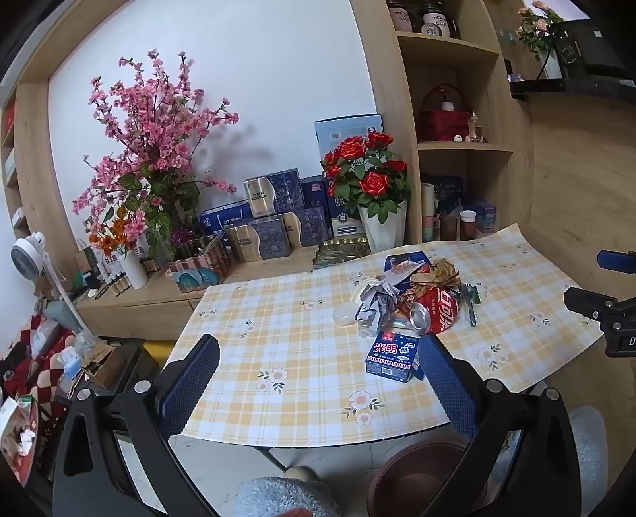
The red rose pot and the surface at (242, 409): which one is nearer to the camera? The surface at (242, 409).
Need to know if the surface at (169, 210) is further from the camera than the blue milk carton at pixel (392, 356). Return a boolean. True
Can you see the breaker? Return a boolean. False
